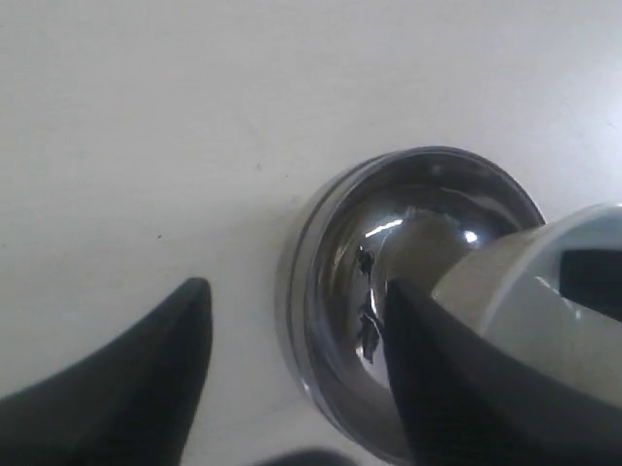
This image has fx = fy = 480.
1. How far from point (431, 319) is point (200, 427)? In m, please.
0.185 metres.
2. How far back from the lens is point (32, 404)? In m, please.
0.063 metres.
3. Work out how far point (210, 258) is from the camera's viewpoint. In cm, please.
25.1 centimetres.
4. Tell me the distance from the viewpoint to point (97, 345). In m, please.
0.231 metres.
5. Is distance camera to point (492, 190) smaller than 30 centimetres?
Yes.
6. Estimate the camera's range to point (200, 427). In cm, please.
24.5 centimetres.
